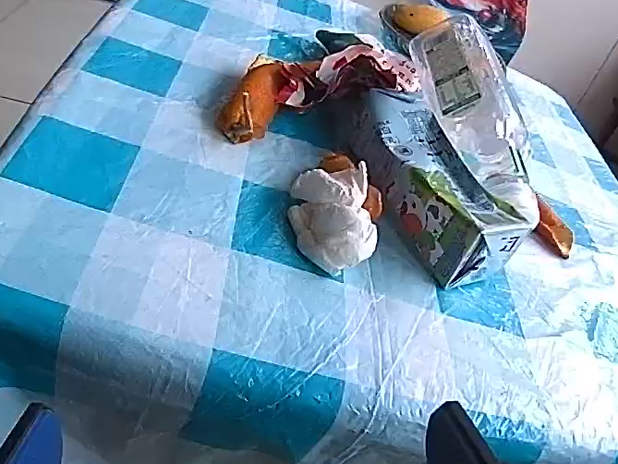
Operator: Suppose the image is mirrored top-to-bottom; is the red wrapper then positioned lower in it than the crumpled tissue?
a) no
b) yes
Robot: b
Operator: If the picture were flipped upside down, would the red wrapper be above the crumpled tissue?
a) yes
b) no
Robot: b
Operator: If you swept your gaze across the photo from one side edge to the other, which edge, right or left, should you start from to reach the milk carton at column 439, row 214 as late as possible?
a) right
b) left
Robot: b
